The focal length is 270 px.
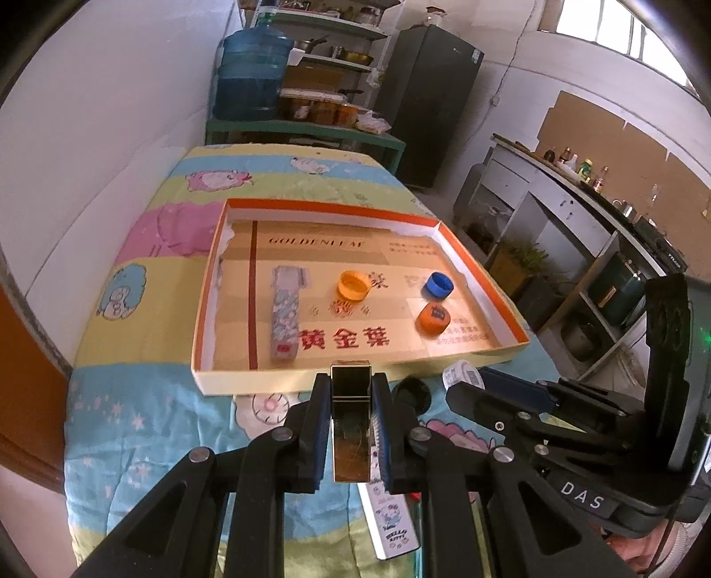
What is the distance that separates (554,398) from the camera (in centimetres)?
12.8

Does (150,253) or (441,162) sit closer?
(150,253)

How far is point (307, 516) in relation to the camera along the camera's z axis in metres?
0.124

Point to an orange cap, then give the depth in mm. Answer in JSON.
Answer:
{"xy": [353, 285], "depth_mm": 258}

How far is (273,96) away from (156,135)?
27.90 inches

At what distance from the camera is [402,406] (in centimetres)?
9.5

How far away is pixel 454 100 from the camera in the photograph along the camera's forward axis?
1.581 metres

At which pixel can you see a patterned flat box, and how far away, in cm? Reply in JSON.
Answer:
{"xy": [285, 320], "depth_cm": 19.2}

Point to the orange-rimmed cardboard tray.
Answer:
(311, 378)

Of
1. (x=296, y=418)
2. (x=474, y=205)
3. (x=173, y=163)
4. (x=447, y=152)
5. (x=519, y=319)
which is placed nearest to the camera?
(x=296, y=418)

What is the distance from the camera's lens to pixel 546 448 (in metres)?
0.078

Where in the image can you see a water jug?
[253,76]

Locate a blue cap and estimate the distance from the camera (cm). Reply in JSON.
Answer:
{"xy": [438, 285], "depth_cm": 30.3}

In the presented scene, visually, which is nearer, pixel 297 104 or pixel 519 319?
pixel 519 319

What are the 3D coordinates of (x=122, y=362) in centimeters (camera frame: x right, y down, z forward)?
(-17.2, 3.8, 14.8)

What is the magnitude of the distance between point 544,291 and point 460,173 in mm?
1453

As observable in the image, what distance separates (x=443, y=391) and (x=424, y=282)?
134 millimetres

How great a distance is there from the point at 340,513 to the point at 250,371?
10.1 centimetres

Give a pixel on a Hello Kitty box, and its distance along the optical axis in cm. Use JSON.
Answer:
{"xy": [391, 520], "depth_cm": 12.5}

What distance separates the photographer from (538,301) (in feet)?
3.582

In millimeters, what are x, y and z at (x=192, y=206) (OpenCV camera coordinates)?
(-218, -141, 306)

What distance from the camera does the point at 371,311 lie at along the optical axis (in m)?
0.249

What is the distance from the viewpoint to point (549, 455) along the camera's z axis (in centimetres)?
7.2
